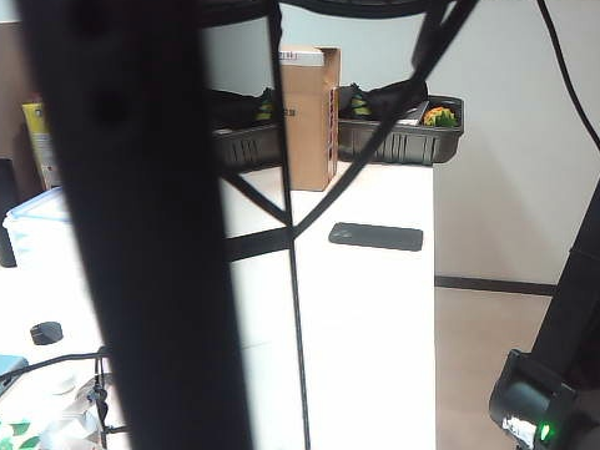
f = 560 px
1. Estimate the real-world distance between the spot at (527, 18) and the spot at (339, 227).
1.28 metres
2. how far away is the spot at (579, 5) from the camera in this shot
1.80 metres
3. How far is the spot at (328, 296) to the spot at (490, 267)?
1.61 metres
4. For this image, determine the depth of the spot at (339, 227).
1.03 metres
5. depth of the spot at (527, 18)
1.87 metres
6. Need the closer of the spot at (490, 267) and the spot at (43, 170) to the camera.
the spot at (43, 170)
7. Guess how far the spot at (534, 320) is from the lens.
2.09 metres
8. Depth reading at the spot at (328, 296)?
0.80 metres
